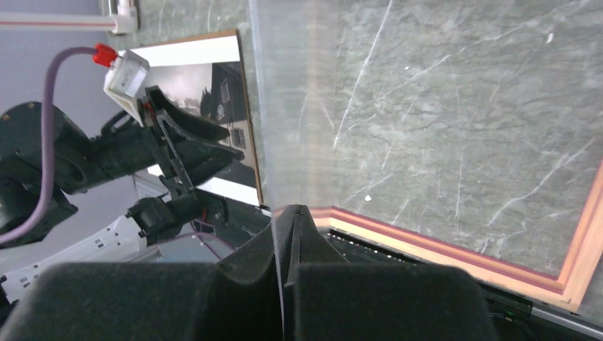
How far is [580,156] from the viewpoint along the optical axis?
0.29 m

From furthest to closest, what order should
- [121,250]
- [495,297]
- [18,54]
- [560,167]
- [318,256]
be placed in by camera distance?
[18,54] → [121,250] → [495,297] → [560,167] → [318,256]

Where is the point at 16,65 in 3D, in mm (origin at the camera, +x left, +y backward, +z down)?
(589, -620, -211)

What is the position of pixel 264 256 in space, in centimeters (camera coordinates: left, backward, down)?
(1.1, -8.2, 2.3)

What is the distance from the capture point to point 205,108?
58.4cm

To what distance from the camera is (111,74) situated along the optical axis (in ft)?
1.03

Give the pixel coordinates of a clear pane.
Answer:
[295,106]

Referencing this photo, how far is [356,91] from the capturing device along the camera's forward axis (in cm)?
39.8

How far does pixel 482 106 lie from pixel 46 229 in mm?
491

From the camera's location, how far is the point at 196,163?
1.246 feet

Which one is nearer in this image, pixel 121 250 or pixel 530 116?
pixel 530 116

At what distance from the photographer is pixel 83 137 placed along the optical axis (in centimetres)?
32.4

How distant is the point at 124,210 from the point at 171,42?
0.53m

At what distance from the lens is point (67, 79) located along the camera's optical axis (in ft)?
2.27

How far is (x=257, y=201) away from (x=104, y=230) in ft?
0.90

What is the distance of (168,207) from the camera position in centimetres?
63.6

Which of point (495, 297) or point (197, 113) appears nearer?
point (495, 297)

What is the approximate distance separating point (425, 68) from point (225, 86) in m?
0.33
